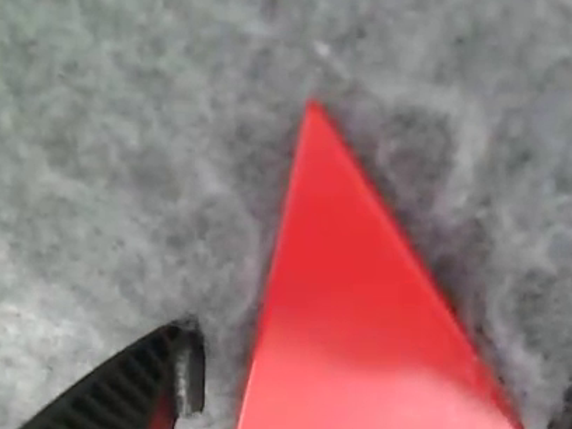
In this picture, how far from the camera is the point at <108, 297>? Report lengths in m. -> 0.113
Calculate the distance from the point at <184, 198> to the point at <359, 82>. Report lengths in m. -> 0.034
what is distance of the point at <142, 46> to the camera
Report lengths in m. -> 0.097
